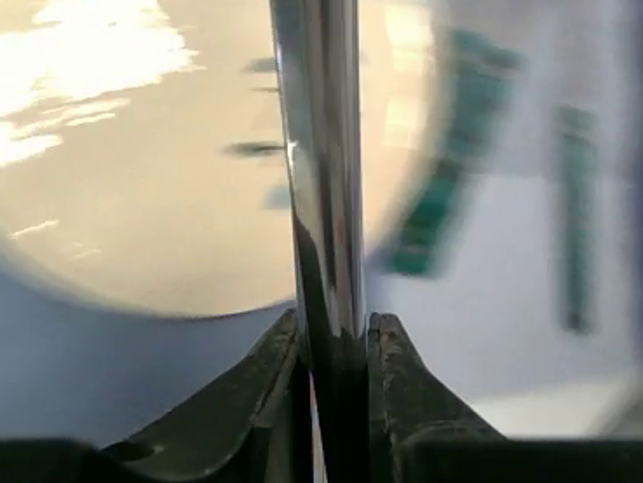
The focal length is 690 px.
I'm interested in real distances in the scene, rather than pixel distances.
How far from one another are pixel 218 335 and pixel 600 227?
0.694ft

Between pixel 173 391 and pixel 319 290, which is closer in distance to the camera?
pixel 319 290

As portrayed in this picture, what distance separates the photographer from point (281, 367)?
0.108 m

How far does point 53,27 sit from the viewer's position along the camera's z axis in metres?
0.243

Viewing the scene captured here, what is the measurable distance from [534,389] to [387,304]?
9.8 cm

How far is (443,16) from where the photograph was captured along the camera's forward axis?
313 millimetres

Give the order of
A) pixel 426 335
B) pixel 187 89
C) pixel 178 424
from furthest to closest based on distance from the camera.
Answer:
pixel 426 335 → pixel 187 89 → pixel 178 424

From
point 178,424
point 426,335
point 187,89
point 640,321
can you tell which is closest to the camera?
point 178,424

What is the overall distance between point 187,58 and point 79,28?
0.126 ft

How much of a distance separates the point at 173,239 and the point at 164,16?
83mm

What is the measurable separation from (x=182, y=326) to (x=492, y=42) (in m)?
0.196

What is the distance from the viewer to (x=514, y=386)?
0.333 meters

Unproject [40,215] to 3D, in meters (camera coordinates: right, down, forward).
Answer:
(-0.095, -0.009, 0.240)

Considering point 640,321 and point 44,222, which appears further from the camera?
point 640,321

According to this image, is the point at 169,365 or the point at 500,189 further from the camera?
the point at 500,189

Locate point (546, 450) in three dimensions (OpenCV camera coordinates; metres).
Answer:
(0.011, 0.010, 0.033)

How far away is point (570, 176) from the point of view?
0.347 metres

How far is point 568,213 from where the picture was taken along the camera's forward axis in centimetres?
34.7

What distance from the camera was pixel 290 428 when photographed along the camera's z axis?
0.101 meters

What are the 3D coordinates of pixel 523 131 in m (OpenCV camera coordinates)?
(0.101, -0.054, 0.334)

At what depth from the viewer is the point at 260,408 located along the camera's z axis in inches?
3.60

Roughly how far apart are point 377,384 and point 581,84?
0.299 meters

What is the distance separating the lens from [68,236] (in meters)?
0.244
